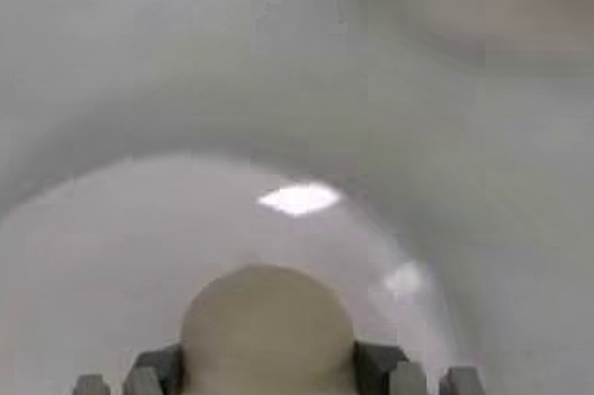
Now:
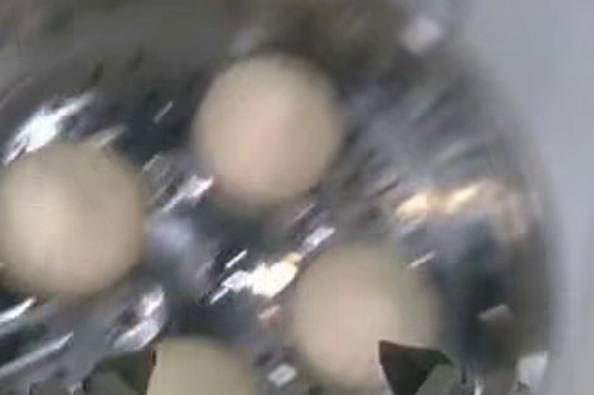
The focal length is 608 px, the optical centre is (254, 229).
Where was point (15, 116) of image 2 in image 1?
out of view
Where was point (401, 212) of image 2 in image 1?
out of view
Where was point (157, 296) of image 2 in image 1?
out of view
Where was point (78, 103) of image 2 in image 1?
out of view
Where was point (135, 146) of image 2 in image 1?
out of view
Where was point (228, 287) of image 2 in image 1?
out of view
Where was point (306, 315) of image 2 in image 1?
out of view
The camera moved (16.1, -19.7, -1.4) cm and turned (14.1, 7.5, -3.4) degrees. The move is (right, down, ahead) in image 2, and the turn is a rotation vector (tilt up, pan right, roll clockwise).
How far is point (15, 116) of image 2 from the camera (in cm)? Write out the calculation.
Match in image 1: out of view, so can't triangulate
Estimated depth ~ 31.0 cm
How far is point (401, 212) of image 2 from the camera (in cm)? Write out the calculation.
Match in image 1: out of view, so can't triangulate
Estimated depth ~ 35.1 cm
